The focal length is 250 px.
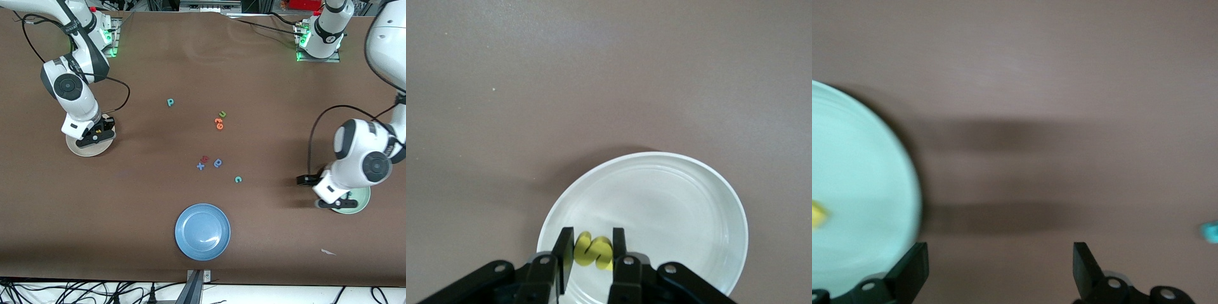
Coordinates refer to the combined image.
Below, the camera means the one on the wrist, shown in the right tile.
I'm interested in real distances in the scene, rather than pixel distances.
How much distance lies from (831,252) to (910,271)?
0.17 meters

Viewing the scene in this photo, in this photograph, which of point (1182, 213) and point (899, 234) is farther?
point (1182, 213)

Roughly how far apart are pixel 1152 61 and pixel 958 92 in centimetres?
17.7

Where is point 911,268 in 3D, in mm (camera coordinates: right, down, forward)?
(-54, 59, 126)

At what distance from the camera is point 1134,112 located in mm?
229

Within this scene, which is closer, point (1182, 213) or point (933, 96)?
point (933, 96)

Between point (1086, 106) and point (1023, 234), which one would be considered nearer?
point (1086, 106)

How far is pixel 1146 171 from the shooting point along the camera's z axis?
0.792 ft

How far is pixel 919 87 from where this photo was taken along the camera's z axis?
21.3 centimetres

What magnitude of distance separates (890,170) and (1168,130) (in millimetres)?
262

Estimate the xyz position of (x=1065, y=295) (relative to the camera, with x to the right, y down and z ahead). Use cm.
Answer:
(5.2, 15.3, 26.4)

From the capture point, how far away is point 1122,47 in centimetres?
21.7

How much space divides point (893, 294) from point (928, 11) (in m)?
0.20

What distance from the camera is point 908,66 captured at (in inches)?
8.23

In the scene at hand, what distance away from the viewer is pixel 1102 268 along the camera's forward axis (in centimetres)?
26.0

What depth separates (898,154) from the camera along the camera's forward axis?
206 millimetres

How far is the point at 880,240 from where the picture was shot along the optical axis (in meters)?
0.23
